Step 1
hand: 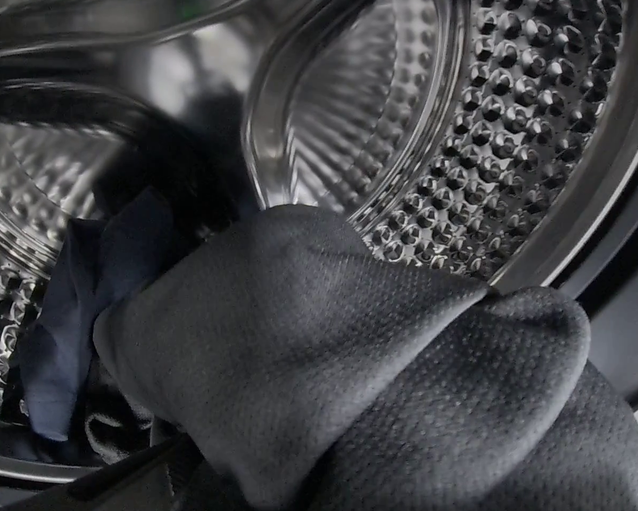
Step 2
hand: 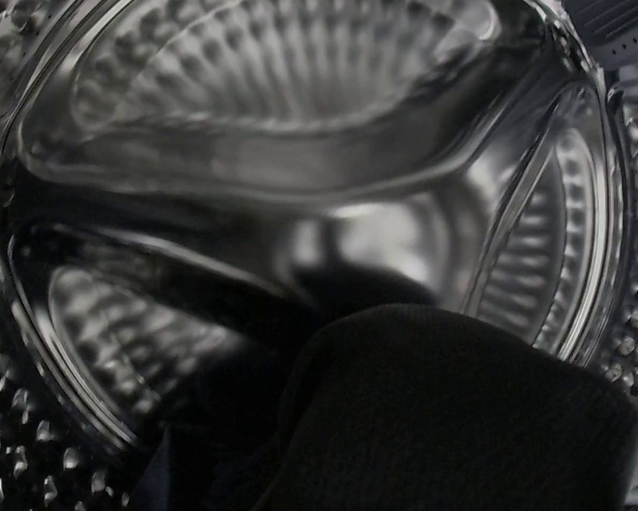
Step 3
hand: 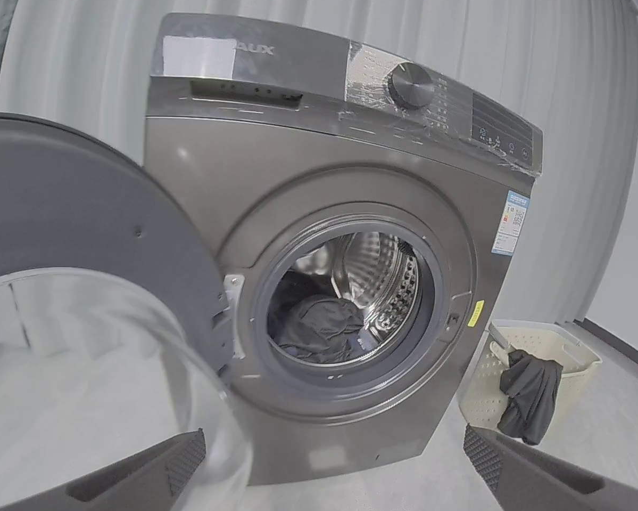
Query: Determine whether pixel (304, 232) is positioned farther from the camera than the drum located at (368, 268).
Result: no
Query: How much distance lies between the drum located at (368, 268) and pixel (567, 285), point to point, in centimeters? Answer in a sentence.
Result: The estimated distance from pixel (567, 285) to the drum located at (368, 268) is 177.0 cm.
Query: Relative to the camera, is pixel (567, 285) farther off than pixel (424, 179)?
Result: yes
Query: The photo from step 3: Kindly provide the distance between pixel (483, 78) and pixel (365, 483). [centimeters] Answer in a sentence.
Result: The segment joining pixel (483, 78) and pixel (365, 483) has a length of 142.7 cm.
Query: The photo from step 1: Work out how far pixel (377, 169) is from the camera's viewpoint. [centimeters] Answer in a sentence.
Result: The distance from the camera to pixel (377, 169) is 34.2 cm.
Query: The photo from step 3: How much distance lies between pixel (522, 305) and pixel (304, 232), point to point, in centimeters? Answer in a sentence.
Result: The straight-line distance between pixel (522, 305) and pixel (304, 232) is 167.6 cm.
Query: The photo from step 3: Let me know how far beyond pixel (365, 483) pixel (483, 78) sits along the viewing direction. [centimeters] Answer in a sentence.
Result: Behind pixel (365, 483), at a greater camera distance, sits pixel (483, 78), by 35.8 cm.
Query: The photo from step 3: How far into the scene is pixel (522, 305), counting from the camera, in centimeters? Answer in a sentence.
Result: The distance between the lens and pixel (522, 305) is 141.8 cm.
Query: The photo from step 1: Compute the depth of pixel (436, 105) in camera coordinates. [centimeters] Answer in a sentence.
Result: Pixel (436, 105) sits 29.5 cm from the camera.
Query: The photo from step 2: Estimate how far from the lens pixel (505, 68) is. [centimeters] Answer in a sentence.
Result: The image puts pixel (505, 68) at a depth of 14.0 cm.
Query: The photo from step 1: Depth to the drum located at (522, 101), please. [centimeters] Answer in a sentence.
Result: The drum located at (522, 101) is at a depth of 19.8 cm.
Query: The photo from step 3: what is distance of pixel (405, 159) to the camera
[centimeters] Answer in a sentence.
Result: As far as I can tell, pixel (405, 159) is 34.2 cm from the camera.
